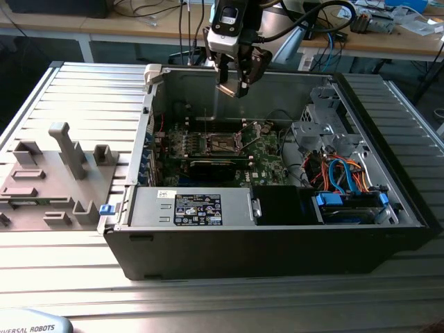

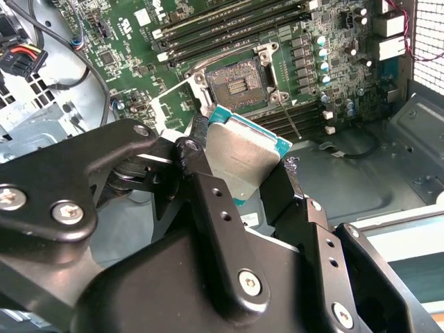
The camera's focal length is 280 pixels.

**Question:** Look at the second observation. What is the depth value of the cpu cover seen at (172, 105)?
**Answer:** approximately 31.6 centimeters

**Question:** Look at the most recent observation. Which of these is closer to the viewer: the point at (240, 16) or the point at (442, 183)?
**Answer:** the point at (442, 183)

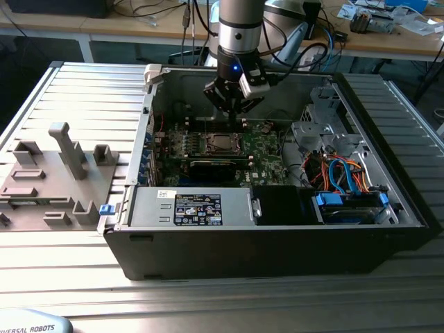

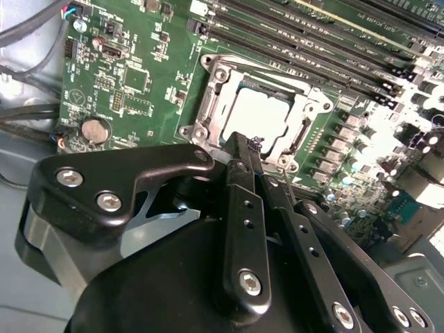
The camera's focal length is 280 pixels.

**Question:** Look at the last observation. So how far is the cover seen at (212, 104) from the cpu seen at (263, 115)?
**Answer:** approximately 3.9 centimeters

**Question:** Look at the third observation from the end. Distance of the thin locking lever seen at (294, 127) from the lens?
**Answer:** approximately 28.1 centimeters

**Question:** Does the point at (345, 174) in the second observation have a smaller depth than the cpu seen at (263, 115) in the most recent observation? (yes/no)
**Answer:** no

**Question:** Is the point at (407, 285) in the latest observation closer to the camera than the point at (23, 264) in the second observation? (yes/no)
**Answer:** no

